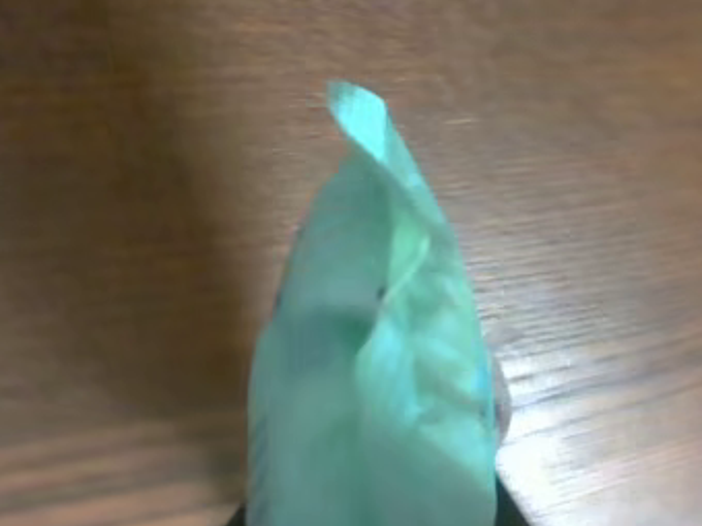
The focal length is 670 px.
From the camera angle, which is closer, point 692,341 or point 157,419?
point 157,419

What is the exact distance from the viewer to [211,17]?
13.5cm

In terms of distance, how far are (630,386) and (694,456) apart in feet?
0.155

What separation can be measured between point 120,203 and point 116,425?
0.052 m

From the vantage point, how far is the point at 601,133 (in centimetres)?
17.5

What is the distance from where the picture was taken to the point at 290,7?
0.457 feet

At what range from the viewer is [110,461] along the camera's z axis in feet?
0.517

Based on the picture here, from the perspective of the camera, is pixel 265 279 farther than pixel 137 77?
Yes

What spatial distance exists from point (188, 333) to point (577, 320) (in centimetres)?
10.8

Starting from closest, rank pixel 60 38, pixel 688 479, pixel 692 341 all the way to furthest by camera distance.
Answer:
1. pixel 60 38
2. pixel 692 341
3. pixel 688 479

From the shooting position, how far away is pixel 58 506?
0.514 ft

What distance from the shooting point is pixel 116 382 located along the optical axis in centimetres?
15.2

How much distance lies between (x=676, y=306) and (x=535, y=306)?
0.171 ft

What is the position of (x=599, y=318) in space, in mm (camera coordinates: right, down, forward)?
(73, 16, 194)

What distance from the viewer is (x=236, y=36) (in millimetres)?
137

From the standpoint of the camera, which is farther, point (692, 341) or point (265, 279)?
point (692, 341)

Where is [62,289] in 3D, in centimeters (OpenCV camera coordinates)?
(-6.0, 0.6, 14.2)

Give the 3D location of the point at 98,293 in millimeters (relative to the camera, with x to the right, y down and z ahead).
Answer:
(-54, 7, 144)

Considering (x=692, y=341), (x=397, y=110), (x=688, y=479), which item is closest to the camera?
(x=397, y=110)

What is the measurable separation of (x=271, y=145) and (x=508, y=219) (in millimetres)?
66

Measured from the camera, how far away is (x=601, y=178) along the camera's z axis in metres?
0.179

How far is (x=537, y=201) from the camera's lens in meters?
0.175

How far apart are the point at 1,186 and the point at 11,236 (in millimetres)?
10
